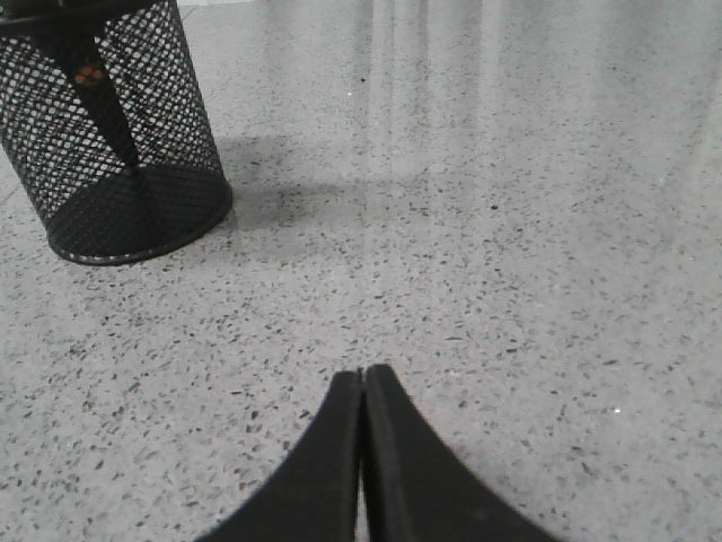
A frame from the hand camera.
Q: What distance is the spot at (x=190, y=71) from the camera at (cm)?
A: 22.2 cm.
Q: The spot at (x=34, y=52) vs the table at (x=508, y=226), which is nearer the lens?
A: The spot at (x=34, y=52).
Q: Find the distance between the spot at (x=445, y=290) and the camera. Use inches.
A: 7.9 in.
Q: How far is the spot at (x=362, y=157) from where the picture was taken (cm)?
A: 28.7 cm.
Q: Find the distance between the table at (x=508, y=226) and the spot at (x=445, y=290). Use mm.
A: 48 mm.
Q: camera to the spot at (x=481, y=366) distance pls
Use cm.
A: 17.1 cm.
